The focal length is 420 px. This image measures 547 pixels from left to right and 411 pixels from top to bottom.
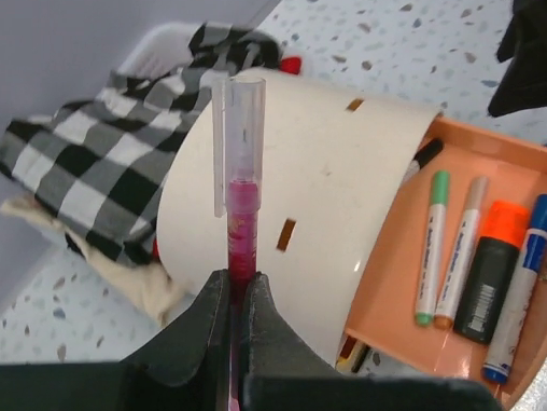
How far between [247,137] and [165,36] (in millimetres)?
545

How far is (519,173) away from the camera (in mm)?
333

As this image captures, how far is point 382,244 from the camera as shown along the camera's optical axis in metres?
0.329

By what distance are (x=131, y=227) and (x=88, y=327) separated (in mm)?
193

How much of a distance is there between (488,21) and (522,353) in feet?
1.801

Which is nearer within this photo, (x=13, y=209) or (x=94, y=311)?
(x=13, y=209)

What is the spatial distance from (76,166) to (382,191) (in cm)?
33.8

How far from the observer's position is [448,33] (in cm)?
63.6

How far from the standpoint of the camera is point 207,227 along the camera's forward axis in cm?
30.9

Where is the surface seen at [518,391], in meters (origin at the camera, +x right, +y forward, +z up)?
(0.140, 0.240, -0.106)

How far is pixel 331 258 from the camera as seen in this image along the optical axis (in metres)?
0.268

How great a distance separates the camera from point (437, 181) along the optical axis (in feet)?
1.113

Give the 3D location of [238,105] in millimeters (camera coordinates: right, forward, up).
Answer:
(-10, 122, 29)

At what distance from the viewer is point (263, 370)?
6.9cm

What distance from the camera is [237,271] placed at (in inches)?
5.54

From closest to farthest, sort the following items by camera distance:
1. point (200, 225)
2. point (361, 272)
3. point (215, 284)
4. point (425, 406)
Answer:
1. point (425, 406)
2. point (215, 284)
3. point (361, 272)
4. point (200, 225)

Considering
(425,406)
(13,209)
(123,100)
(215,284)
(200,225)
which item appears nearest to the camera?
(425,406)

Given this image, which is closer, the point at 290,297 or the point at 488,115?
the point at 290,297

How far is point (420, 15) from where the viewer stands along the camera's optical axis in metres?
0.663

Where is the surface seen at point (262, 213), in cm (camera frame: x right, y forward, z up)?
(-0.8, 29.0, -0.5)

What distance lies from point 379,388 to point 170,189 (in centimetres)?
30.0

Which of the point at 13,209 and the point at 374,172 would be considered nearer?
the point at 374,172

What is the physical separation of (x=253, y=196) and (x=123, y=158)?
36.4cm
